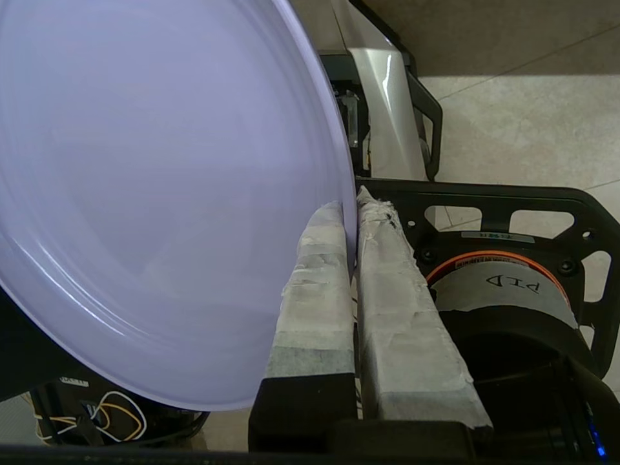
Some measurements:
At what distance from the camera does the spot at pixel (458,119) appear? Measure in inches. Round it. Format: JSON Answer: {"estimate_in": 36}
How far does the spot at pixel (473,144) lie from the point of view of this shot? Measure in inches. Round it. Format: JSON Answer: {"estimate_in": 37}
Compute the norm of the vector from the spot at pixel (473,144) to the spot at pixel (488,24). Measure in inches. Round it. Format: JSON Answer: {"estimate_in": 10}
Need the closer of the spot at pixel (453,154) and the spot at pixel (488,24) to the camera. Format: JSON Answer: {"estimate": "spot at pixel (488,24)"}
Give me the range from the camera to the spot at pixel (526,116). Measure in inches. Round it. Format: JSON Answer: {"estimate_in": 34}
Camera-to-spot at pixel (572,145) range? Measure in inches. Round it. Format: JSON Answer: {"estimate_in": 34}
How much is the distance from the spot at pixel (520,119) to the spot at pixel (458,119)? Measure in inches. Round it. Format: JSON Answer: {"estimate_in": 5}
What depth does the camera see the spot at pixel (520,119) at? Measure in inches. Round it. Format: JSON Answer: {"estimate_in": 35}
